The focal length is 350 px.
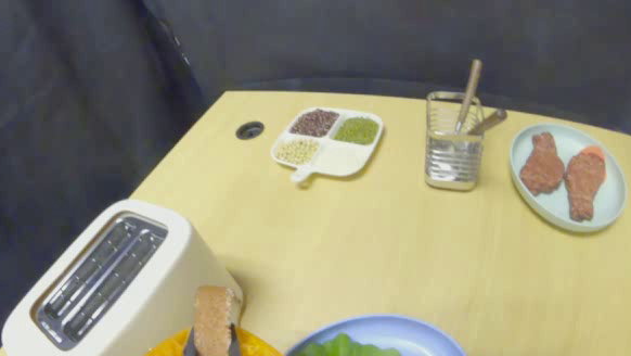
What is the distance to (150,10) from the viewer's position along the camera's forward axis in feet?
2.20

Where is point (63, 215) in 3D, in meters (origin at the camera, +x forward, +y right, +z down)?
(0.596, -0.514, 0.086)

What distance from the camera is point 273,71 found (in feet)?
2.47

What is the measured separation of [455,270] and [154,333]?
1.032ft

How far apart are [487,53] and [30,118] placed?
0.86 m

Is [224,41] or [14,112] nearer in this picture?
[14,112]

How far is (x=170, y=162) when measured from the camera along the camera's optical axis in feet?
2.01

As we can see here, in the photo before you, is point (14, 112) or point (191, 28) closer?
point (14, 112)

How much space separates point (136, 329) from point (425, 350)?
0.26 m

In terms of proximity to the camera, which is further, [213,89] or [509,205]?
[213,89]

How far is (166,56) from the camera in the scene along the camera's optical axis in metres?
0.73

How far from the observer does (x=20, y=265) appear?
0.52m

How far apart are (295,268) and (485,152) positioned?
34.5 centimetres

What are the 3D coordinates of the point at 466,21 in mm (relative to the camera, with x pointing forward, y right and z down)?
(523, 284, -305)

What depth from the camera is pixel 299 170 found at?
508 mm

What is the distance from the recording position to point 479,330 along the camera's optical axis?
1.008 ft

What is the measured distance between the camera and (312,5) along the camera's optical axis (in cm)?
59.9
